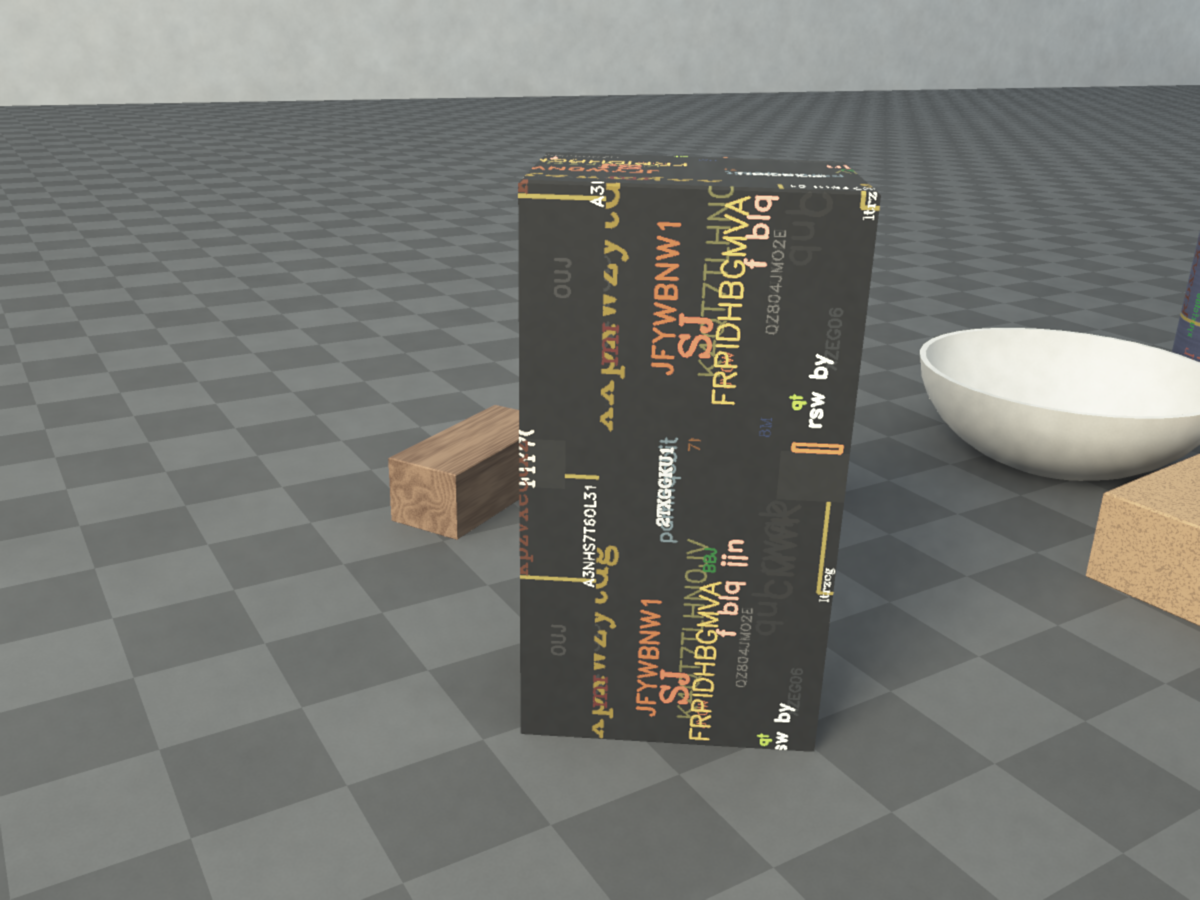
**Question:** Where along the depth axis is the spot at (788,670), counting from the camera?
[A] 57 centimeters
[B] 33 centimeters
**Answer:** B

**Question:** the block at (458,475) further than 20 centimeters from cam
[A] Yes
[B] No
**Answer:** A

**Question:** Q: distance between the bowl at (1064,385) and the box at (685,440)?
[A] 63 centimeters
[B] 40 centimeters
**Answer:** B

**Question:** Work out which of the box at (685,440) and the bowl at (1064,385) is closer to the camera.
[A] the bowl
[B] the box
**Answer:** B

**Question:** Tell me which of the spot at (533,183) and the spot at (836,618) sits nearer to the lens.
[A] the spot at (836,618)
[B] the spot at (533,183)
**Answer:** B

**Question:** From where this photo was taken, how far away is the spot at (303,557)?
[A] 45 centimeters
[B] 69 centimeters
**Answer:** A

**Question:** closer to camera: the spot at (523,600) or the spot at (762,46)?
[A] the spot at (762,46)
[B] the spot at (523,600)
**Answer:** B

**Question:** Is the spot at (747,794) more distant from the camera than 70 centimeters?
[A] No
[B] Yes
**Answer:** A

